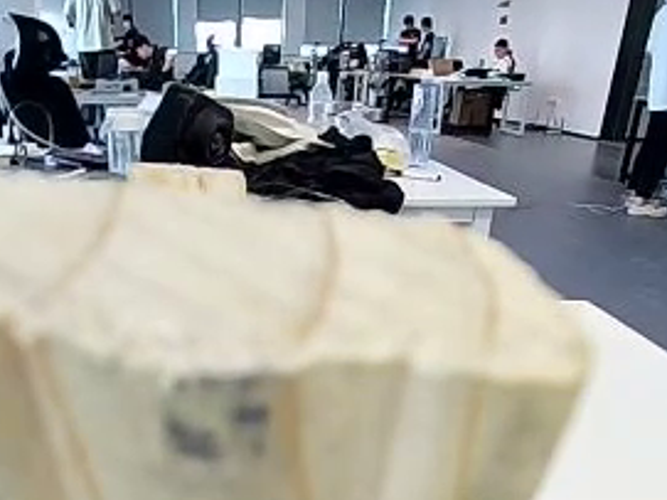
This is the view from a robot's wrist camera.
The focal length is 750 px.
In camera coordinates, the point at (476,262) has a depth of 6.4 cm.
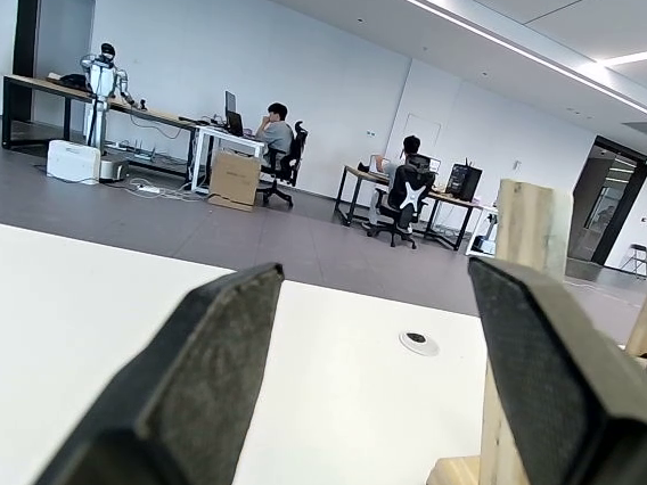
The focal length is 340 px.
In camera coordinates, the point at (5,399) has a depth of 27.2 cm.
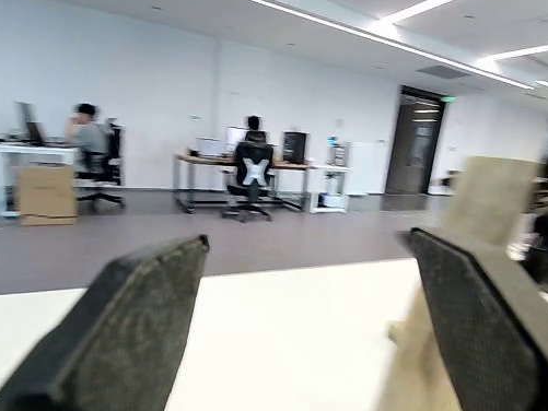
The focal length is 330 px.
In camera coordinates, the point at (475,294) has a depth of 6.1 cm.
